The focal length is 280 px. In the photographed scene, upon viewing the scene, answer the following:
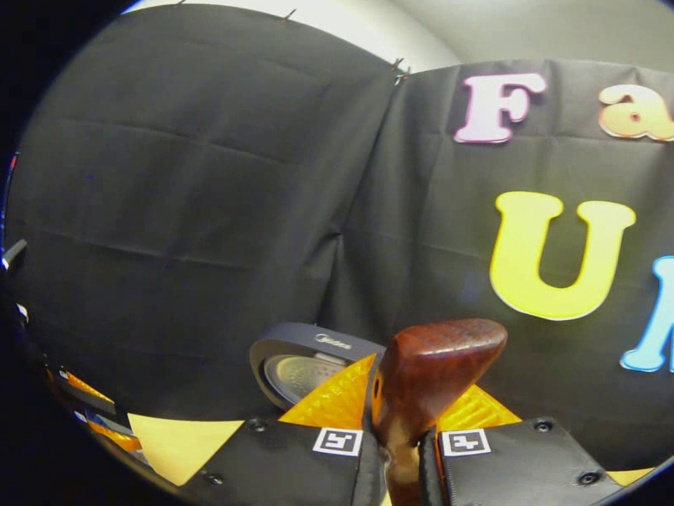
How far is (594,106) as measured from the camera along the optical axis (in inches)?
14.54

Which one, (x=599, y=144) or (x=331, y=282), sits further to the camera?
(x=331, y=282)

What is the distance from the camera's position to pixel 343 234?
98.9 centimetres

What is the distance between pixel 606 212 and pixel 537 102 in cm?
46.3

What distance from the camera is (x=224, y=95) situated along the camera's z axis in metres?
0.782

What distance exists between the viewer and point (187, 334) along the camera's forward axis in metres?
0.920

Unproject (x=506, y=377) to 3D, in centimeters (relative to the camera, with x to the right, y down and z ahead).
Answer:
(37.9, 34.8, 48.2)

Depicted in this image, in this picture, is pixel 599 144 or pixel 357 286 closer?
pixel 599 144

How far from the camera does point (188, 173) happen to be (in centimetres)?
81.9

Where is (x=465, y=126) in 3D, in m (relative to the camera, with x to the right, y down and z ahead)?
(0.392, -0.470, 0.710)

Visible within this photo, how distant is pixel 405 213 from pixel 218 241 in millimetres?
703

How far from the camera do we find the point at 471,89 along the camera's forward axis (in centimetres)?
69.4

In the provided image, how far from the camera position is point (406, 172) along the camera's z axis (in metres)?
0.862

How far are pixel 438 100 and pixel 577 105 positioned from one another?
528 mm

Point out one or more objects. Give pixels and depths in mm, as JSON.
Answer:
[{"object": "spoon", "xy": [420, 389], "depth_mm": 60}, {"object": "cooker", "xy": [306, 369], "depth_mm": 309}]

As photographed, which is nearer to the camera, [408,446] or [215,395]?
[408,446]

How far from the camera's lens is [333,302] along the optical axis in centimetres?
94.9

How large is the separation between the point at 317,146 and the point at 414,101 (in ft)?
1.469
